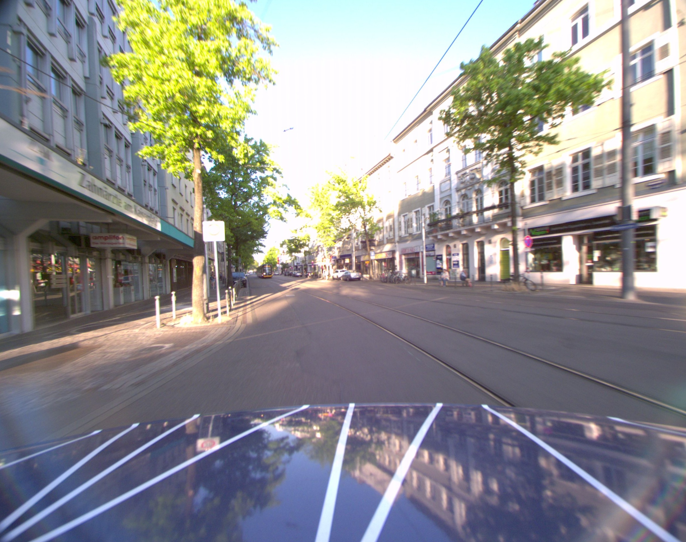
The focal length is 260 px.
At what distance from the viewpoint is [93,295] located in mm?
11352

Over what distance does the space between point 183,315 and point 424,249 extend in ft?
60.4

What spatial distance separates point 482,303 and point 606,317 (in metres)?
3.87

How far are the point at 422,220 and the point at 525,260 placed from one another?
331 inches

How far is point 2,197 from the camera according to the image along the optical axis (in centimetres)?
633

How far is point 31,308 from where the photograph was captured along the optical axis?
767 cm

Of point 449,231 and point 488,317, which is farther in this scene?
point 449,231

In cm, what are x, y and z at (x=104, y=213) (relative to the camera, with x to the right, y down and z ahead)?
(-634, -153, 721)

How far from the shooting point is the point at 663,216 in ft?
35.2

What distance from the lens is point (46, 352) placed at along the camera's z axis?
5935 millimetres

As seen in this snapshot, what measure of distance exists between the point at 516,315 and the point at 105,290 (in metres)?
16.0

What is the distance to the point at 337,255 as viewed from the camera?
5438 centimetres

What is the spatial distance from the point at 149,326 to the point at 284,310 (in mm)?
4564

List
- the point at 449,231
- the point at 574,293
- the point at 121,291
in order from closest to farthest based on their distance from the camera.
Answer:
1. the point at 574,293
2. the point at 121,291
3. the point at 449,231

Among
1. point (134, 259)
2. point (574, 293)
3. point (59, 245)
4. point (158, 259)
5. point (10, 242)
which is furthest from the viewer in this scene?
point (158, 259)

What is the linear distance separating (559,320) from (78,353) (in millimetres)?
11878

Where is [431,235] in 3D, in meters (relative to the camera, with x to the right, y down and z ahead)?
(8.58, -3.34, 24.39)

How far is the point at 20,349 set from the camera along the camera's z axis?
6289mm

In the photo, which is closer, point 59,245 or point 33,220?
point 33,220

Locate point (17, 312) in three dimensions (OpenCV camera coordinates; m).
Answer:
(-8.51, 1.09, 7.14)

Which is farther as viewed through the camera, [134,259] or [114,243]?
[134,259]

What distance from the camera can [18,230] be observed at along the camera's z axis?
284 inches

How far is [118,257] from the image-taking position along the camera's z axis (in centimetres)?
1277
